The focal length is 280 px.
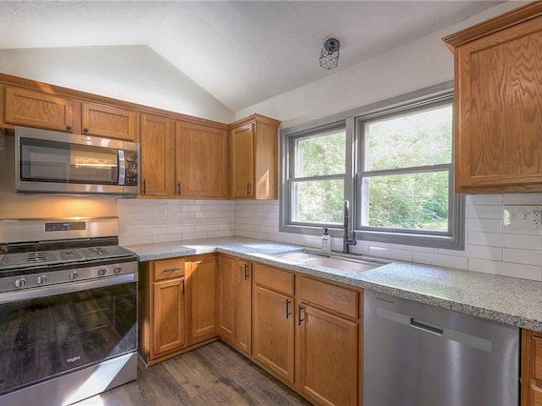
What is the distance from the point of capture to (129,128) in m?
2.44

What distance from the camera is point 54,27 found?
2.08 meters

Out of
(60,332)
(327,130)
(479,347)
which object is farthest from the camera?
(327,130)

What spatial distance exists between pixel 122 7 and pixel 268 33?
1.09 m

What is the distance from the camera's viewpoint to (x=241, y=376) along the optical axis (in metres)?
2.16

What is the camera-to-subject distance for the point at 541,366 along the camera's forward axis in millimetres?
1006

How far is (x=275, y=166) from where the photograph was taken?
9.80 ft

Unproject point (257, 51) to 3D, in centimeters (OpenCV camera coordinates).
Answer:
(-12, -132, 245)

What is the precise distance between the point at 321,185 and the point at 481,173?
4.80 feet

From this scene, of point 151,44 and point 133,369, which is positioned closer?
point 133,369

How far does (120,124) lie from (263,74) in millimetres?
1376

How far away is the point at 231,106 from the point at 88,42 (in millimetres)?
1480

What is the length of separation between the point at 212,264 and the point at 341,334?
4.54 ft

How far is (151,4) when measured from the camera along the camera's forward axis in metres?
2.13

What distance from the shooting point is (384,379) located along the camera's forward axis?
1.43m

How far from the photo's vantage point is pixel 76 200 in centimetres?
240

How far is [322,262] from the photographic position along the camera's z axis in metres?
2.29

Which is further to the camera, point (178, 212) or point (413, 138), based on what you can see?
point (178, 212)

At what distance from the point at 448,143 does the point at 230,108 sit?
241 centimetres

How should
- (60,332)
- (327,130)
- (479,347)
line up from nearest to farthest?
(479,347) → (60,332) → (327,130)

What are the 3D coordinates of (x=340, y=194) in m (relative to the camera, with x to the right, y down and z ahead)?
(0.63, -0.07, 2.56)

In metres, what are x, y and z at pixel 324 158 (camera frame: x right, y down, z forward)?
(0.52, -0.43, 2.70)
